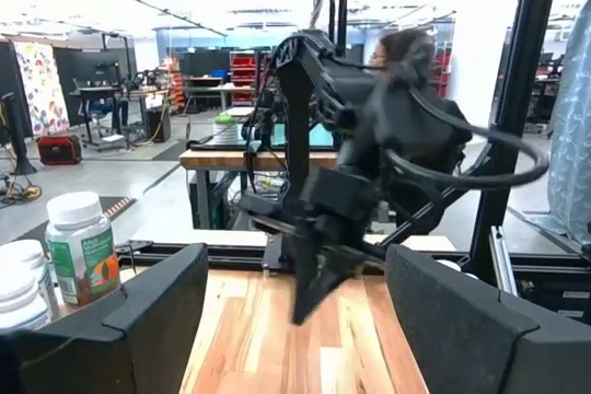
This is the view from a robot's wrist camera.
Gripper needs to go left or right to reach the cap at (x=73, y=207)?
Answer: The cap at (x=73, y=207)? left.
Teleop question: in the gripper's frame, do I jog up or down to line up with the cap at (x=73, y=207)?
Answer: Move the gripper down.
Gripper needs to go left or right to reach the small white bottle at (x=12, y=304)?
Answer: The small white bottle at (x=12, y=304)? left.
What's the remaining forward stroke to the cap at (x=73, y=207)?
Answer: About 0.238 meters, forward only.
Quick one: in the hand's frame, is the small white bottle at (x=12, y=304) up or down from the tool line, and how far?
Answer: That's 0.123 meters down, gripper frame.
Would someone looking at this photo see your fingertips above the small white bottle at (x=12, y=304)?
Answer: Yes.
